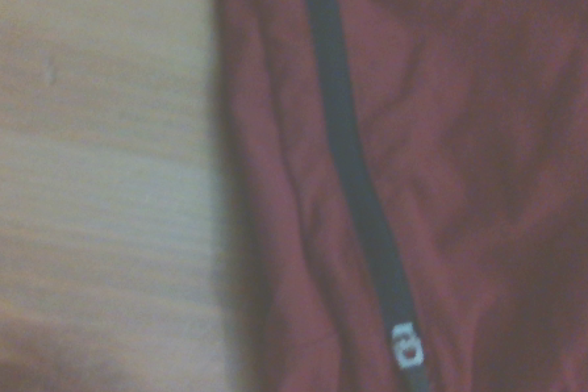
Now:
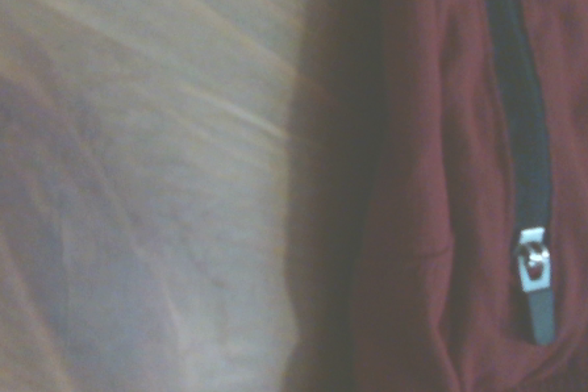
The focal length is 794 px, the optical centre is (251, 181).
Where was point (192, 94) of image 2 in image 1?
[131, 329]
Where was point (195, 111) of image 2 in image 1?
[135, 338]
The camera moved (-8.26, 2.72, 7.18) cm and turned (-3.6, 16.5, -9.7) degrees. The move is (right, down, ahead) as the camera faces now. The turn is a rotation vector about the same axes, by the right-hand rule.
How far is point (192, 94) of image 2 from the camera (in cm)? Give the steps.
Match in image 1: (131, 329)
Lens distortion: small
With the camera's turn undone = (131, 329) rotated by (3.6, -16.5, 9.7) degrees = (-139, 245)
Parallax in x = -139 - 192 = -331 px
Pixels from centre = -139 - 251 = -390 px
Depth = (focal length * move right - pixels from centre * move ahead) / parallax = (794 * (-8.26) - (-390) * 7.18) / (-331) = (-6558.44 - (-2800.2)) / (-331) = -3758.24 / (-331) = 11.4 cm
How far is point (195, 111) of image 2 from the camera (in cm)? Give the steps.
Match in image 1: (135, 338)
Lens distortion: small
With the camera's turn undone = (135, 338) rotated by (3.6, -16.5, 9.7) degrees = (-136, 255)
Parallax in x = -136 - 195 = -331 px
Pixels from centre = -136 - 251 = -387 px
Depth = (focal length * move right - pixels from centre * move ahead) / parallax = (794 * (-8.26) - (-387) * 7.18) / (-331) = (-6558.44 - (-2778.66)) / (-331) = -3779.78 / (-331) = 11.4 cm
